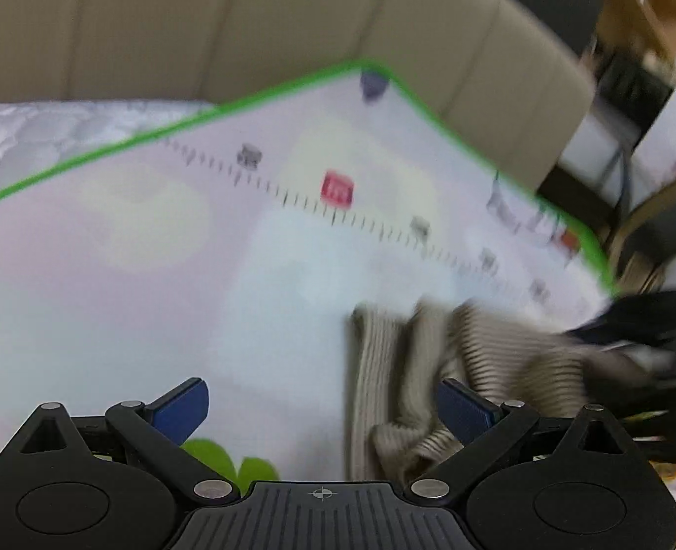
(1) delta depth the beige padded panel at pixel column 226, row 33 vs the surface at column 471, row 414?
Solution: Looks like 269 mm.
(2) Say the depth of the surface at column 621, row 261.
Solution: 911 mm or so.
(3) Which of these is closer to the viewer: the surface at column 66, row 472 or the surface at column 211, row 279?
Solution: It looks like the surface at column 66, row 472 is nearer.
(4) Can you tell how far the surface at column 212, row 346 is from the camera?
Solution: About 210 mm.
(5) What is the distance between the surface at column 66, row 472 and the beige padded panel at pixel column 226, row 33, measured point to point?
Solution: The distance is about 479 mm.
(6) If I'm looking through this camera, how far away is the surface at column 308, row 468?
Solution: It's 185 mm away.
(7) Give me the depth of the surface at column 169, row 247.
Solution: Somewhere near 242 mm.
(8) Tell me the distance between the surface at column 169, row 247 and the surface at column 308, row 468.
Solution: 174 mm or so.
